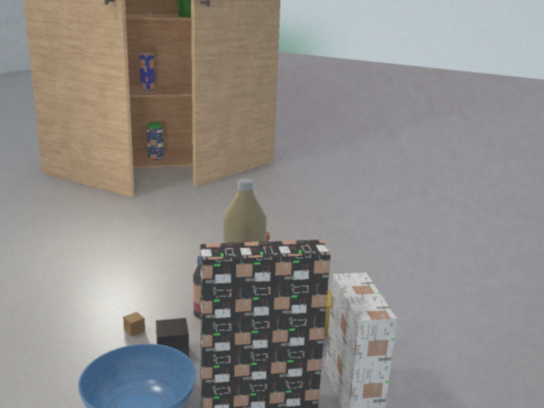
camera to the point at (393,402) distance pls
In mm, please. No need to be exact. Answer in a sentence.
=> The point at (393,402) sits about 1036mm away.
Can you measure the block at (133,324) to the point at (179,274), in mm? No need to be exact. Answer in a sentence.
=> It comes to 272mm.
is the block at (133,324) nearer to camera compared to the box at (359,342)
Answer yes or no.
=> No
From the point at (393,402), how far is the box at (359,342), in mm? No need to be exact. Tell me briefly.
=> Somewhere around 190mm.
